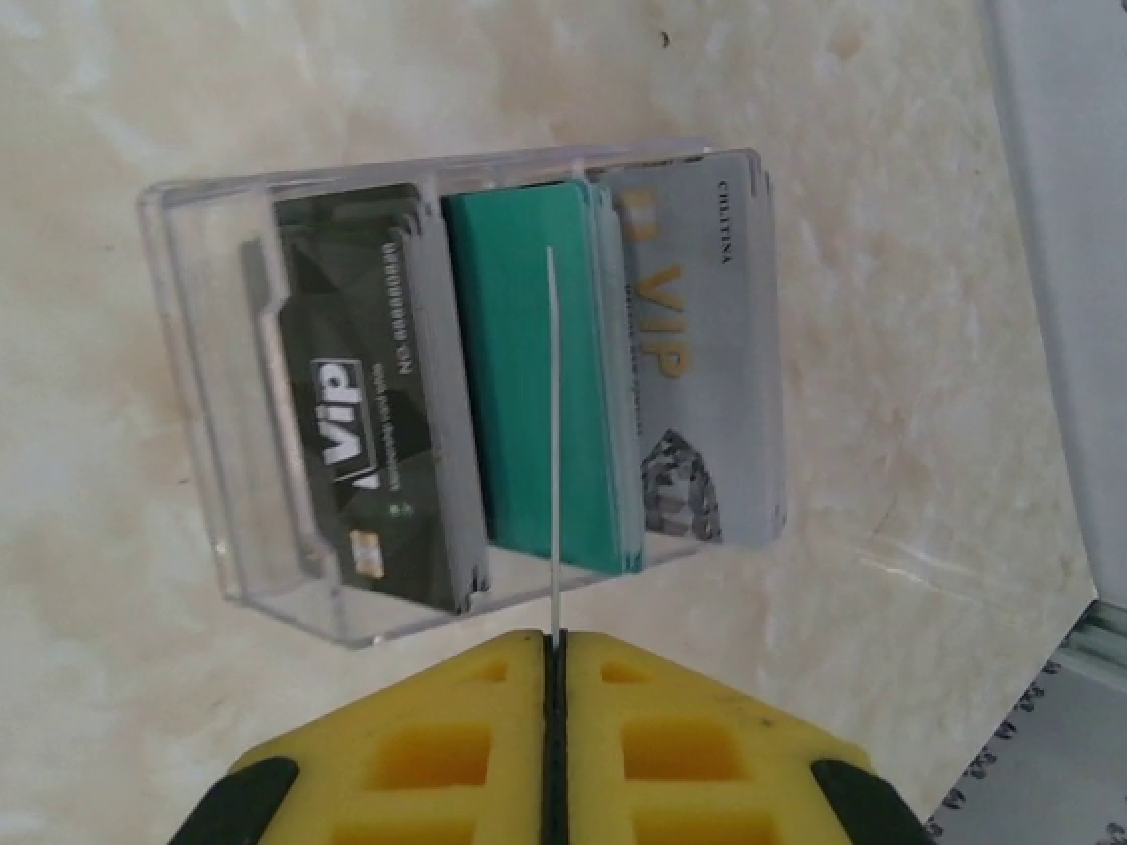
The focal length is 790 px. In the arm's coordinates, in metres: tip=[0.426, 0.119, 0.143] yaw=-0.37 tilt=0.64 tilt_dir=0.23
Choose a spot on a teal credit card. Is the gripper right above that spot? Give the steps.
Teal credit card: pixel (501, 229)
Going straight down, the gripper lands at: (312, 482)
Offset right in the image ~ 0.034 m
Offset up in the image ~ 0.058 m
Image right, in the arm's axes = (cos(yaw), sin(yaw)) = (cos(-0.37), sin(-0.37)) = (0.932, -0.362)
Image up, in the arm's axes = (-sin(yaw), cos(yaw)) = (0.362, 0.932)
Move = offset right * image right + offset up * image up = 0.034 * (0.932, -0.362) + 0.058 * (0.362, 0.932) = (0.053, 0.042) m
New position = tip + move = (0.426, 0.119) + (0.053, 0.042) = (0.479, 0.161) m
Length of the move = sqrt(0.053**2 + 0.042**2) = 0.068 m
Lined up (within 0.02 m)? 0.068 >= 0.02, so no
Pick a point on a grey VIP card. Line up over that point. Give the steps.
Grey VIP card: pixel (700, 331)
Going straight down, the gripper lands at: (312, 482)
Offset right in the image ~ 0.077 m
Offset up in the image ~ 0.036 m
Image right, in the arm's axes = (cos(yaw), sin(yaw)) = (cos(-0.37), sin(-0.37)) = (0.932, -0.362)
Image up, in the arm's axes = (-sin(yaw), cos(yaw)) = (0.362, 0.932)
Move = offset right * image right + offset up * image up = 0.077 * (0.932, -0.362) + 0.036 * (0.362, 0.932) = (0.085, 0.006) m
New position = tip + move = (0.426, 0.119) + (0.085, 0.006) = (0.511, 0.125) m
Length of the move = sqrt(0.085**2 + 0.006**2) = 0.085 m
Lined up before moving (within 0.02 m)? 0.085 >= 0.02, so no
